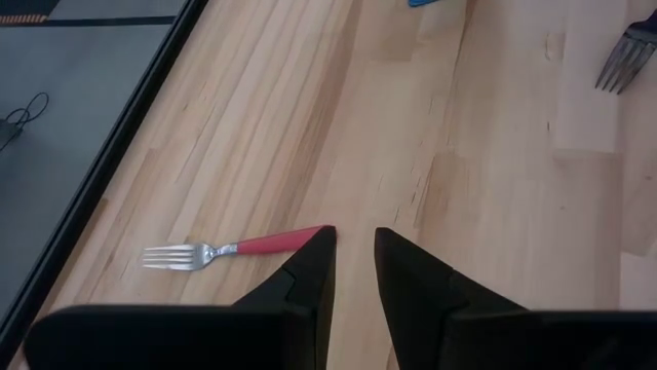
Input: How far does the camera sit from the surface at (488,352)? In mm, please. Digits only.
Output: 46
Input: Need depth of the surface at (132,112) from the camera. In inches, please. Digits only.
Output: 17.4
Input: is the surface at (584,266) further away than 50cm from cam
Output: Nope
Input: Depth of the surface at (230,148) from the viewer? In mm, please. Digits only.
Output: 382
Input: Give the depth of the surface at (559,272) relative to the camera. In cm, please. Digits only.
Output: 24.0
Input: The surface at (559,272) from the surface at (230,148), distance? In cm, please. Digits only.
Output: 33.4
